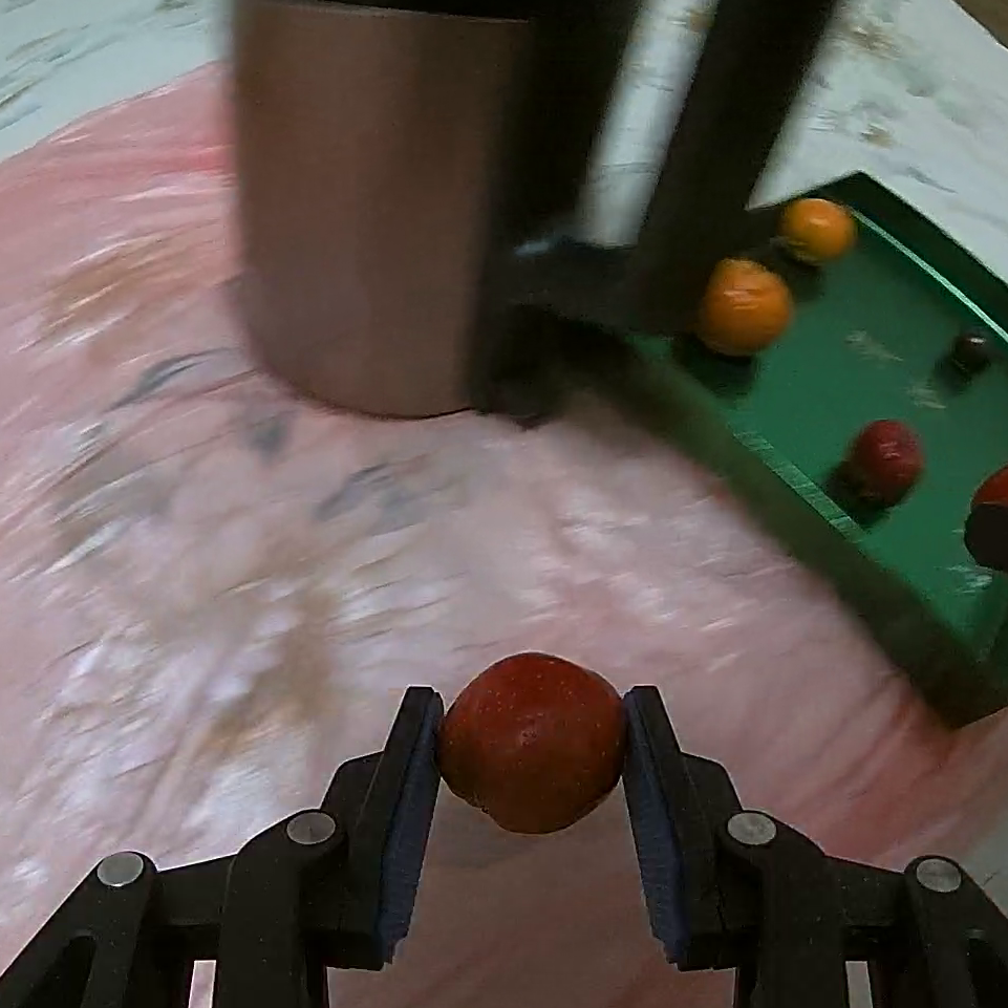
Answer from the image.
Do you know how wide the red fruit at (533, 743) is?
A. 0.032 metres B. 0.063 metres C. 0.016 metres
A
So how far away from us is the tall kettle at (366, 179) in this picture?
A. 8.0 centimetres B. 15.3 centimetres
B
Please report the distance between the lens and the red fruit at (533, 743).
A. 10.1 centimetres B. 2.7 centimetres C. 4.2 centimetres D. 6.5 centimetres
A
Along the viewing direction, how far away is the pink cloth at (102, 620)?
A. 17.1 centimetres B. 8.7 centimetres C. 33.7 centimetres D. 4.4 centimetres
A
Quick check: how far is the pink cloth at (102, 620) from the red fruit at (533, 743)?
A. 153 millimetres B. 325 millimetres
A
